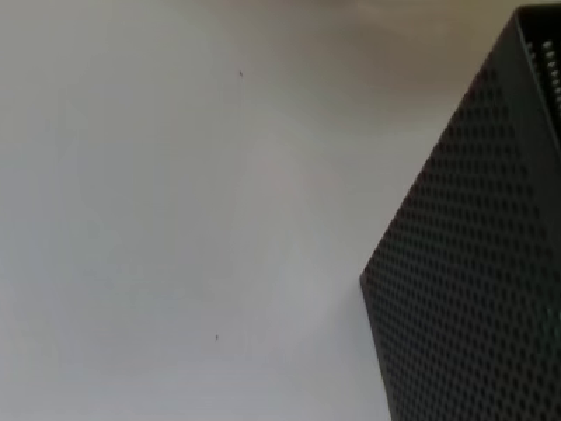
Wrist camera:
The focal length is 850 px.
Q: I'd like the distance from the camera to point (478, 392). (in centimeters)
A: approx. 14.8 centimeters
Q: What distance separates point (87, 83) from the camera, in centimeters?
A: approx. 24.0 centimeters
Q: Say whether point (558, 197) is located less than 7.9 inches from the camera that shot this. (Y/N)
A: Y
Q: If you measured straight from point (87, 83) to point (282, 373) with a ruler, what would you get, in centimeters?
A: approx. 9.8 centimeters
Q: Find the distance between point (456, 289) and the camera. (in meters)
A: approx. 0.156 meters
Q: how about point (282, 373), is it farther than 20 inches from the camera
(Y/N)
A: N
